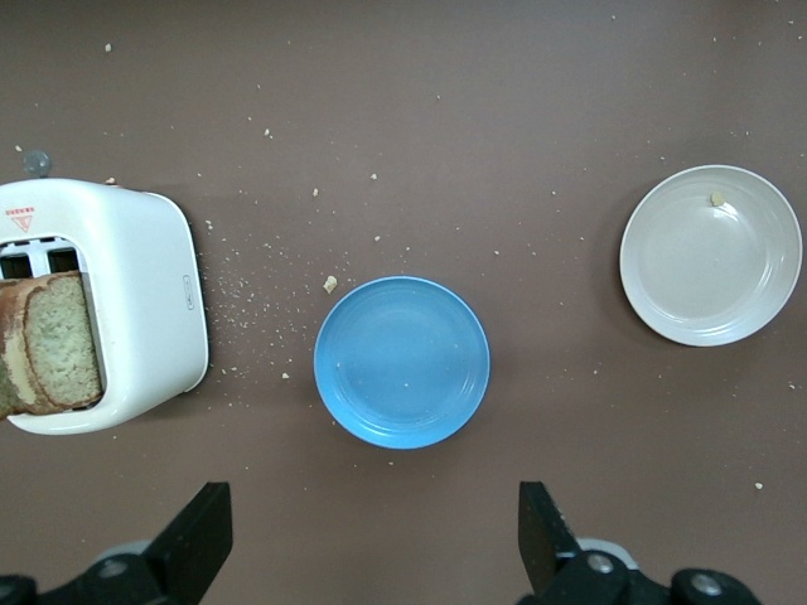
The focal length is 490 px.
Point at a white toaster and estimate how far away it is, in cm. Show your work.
Location: (127, 240)
Edge pixels: (96, 184), (111, 425)
Span in pixels = sqrt((111 - 96)**2 + (425 - 184)**2) = 241 px
Real span ~ 21.0 cm
Distance = focal length * real span / span in pixels = 490 * 21.0 / 241 = 42.7 cm
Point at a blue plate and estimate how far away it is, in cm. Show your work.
Location: (401, 353)
Edge pixels: (314, 362), (489, 362)
Span in pixels = 489 - 314 = 175 px
Real span ~ 19.7 cm
Distance = focal length * real span / span in pixels = 490 * 19.7 / 175 = 55.2 cm
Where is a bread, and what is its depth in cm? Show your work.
Location: (48, 362)
Edge pixels: (34, 279), (52, 412)
Span in pixels = sqrt((52 - 34)**2 + (412 - 279)**2) = 134 px
Real span ~ 10.5 cm
Distance = focal length * real span / span in pixels = 490 * 10.5 / 134 = 38.4 cm
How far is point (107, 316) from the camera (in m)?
0.407
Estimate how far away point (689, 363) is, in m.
0.563
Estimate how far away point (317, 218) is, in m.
0.556
